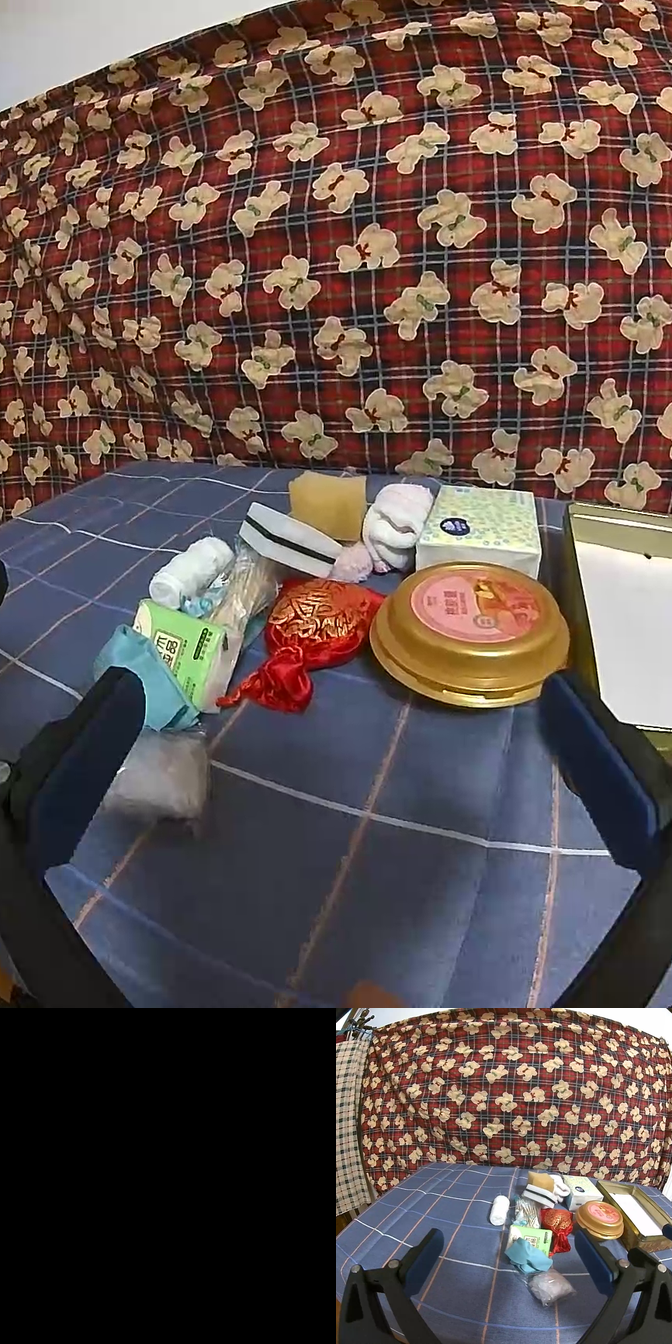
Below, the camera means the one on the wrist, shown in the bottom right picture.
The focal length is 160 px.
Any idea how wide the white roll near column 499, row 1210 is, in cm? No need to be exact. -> roughly 4 centimetres
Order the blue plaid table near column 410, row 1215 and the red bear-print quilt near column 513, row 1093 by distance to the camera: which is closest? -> the blue plaid table
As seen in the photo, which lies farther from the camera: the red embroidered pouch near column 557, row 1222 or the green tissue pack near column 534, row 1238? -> the red embroidered pouch
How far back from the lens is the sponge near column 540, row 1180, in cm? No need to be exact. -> roughly 37 centimetres
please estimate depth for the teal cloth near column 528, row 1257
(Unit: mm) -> roughly 198 millimetres
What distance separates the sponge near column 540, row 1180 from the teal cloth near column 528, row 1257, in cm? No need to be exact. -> roughly 21 centimetres
